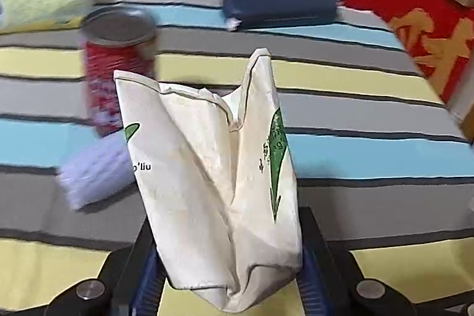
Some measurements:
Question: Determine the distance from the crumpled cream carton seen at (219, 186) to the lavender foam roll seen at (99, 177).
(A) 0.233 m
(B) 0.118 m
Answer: (B) 0.118 m

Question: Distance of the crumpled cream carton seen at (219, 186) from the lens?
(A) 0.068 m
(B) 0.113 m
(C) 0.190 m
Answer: (B) 0.113 m

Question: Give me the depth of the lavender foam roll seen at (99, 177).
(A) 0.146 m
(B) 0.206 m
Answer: (B) 0.206 m

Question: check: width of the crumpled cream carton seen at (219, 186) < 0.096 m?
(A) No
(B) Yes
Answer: (B) Yes

